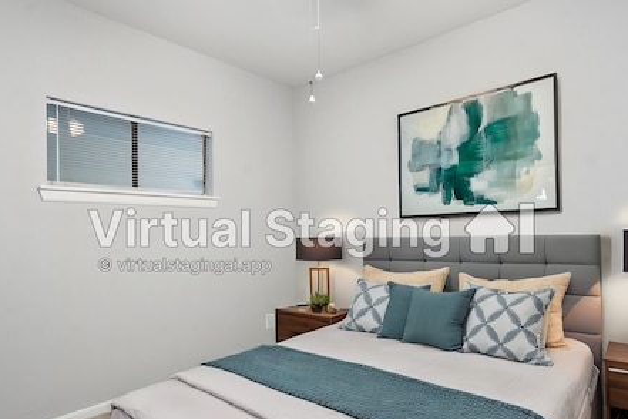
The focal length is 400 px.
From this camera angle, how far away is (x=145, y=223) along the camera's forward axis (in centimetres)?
317

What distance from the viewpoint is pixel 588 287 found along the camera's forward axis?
2.46 metres

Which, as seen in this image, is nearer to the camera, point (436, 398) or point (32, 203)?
point (436, 398)

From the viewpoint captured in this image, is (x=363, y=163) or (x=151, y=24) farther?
(x=363, y=163)

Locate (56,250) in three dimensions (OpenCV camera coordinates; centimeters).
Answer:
(-172, 28, 270)

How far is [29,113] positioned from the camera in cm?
263

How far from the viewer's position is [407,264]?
3.31 m

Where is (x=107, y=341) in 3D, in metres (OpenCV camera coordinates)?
(-1.51, 0.97, 2.90)

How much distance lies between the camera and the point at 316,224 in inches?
164

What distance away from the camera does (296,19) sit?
3074 mm

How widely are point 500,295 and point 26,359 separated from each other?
296 centimetres

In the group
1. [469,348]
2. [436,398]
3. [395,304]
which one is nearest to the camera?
[436,398]

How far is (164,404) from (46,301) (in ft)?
4.85

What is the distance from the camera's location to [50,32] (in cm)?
275

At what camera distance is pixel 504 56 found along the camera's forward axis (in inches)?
117

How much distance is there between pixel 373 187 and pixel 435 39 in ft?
4.24

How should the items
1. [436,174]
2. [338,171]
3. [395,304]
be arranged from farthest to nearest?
[338,171] → [436,174] → [395,304]

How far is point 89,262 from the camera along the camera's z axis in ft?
9.35

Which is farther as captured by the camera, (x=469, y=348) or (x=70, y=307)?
(x=70, y=307)

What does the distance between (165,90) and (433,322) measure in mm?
2703

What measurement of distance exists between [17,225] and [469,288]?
2877 millimetres

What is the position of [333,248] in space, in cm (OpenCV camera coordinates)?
(18, 36, 363)

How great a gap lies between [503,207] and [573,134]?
62 cm
